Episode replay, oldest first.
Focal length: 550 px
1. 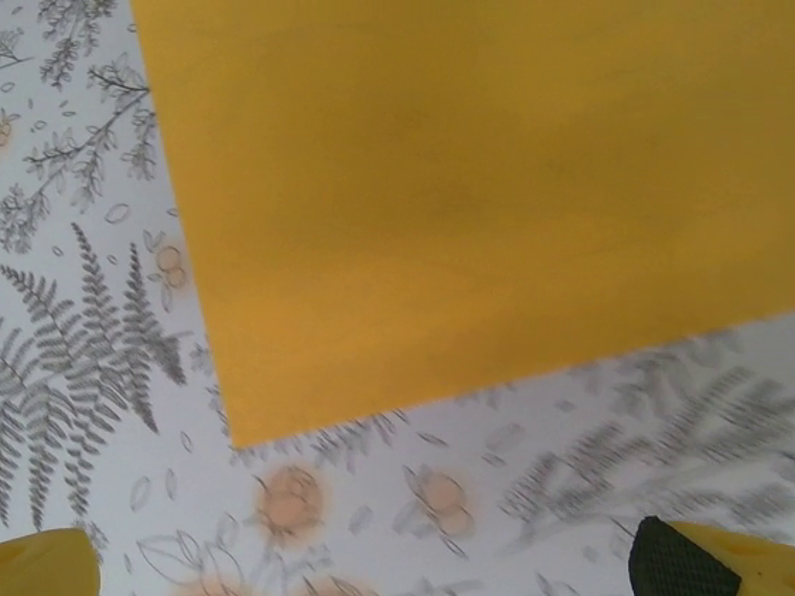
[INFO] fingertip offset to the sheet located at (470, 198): right: 2.7 cm / up: 4.5 cm / forward: 7.0 cm
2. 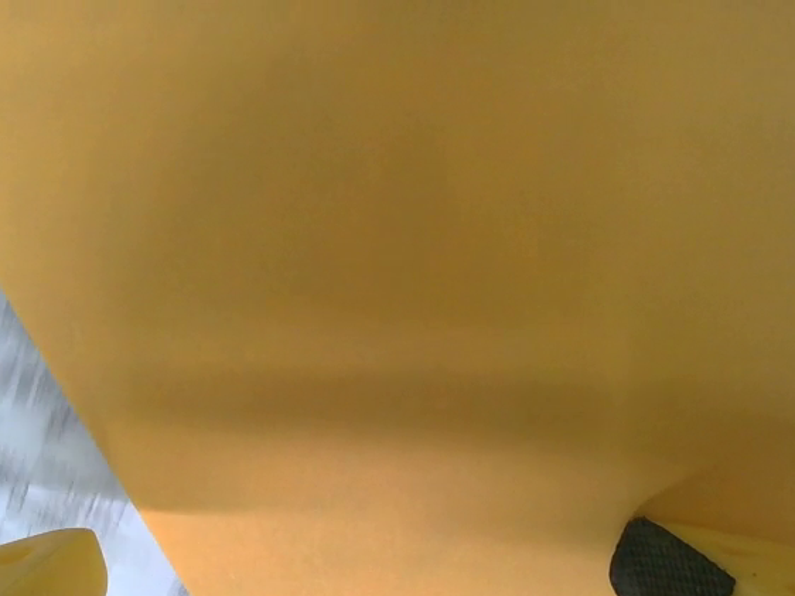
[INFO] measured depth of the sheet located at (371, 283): 8.5 cm
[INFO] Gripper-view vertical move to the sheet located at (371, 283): up
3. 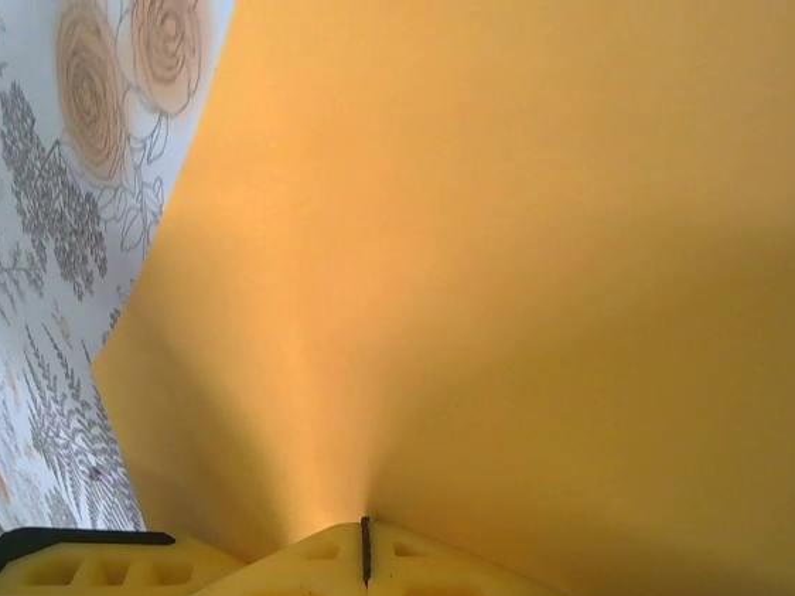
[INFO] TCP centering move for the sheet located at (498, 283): right: 1.5 cm / up: 5.0 cm
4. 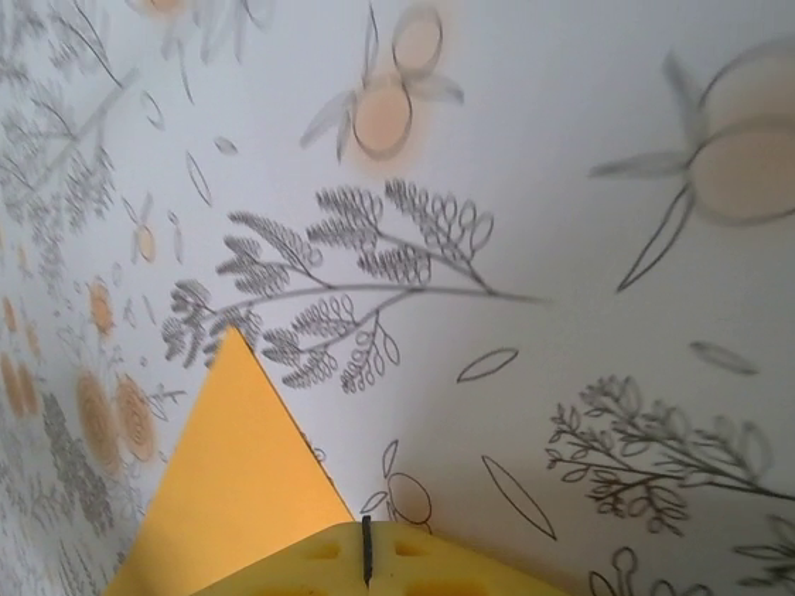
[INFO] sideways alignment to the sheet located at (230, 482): left: 3.4 cm
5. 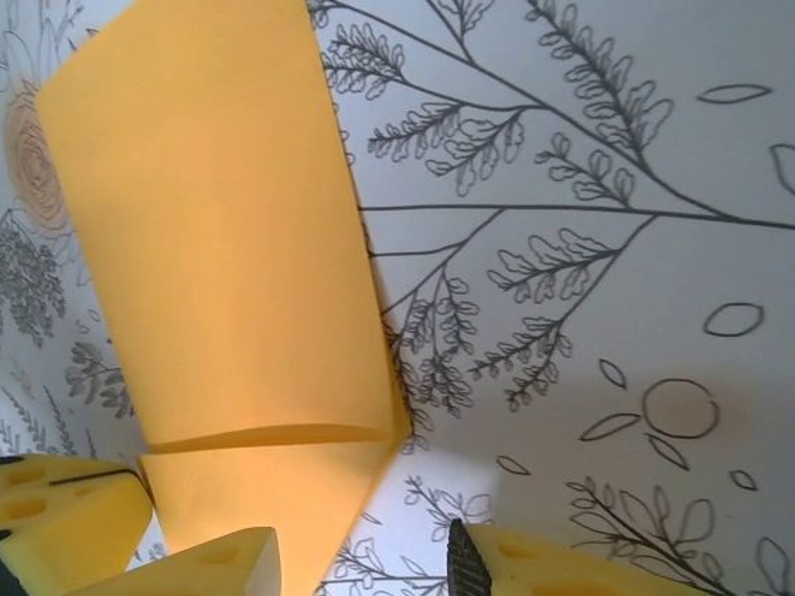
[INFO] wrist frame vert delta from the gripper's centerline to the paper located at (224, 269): up: 3.5 cm
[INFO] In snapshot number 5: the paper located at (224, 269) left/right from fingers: left: 3.0 cm
